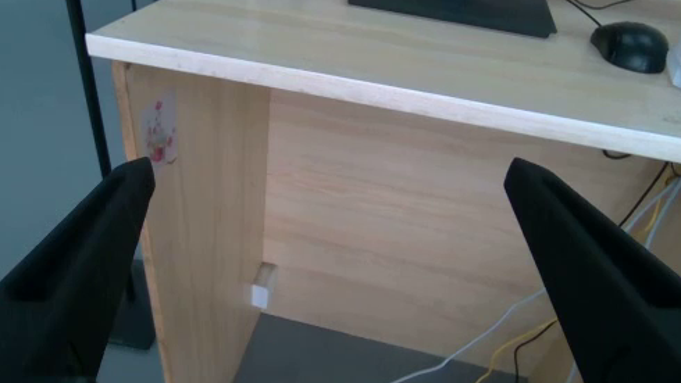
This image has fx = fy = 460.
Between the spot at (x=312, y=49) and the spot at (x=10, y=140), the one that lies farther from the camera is the spot at (x=10, y=140).
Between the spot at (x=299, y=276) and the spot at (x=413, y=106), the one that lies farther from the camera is the spot at (x=299, y=276).
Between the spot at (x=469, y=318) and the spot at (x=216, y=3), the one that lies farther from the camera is the spot at (x=469, y=318).
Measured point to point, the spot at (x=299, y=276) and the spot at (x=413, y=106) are seven hundred seventy-eight millimetres apart.
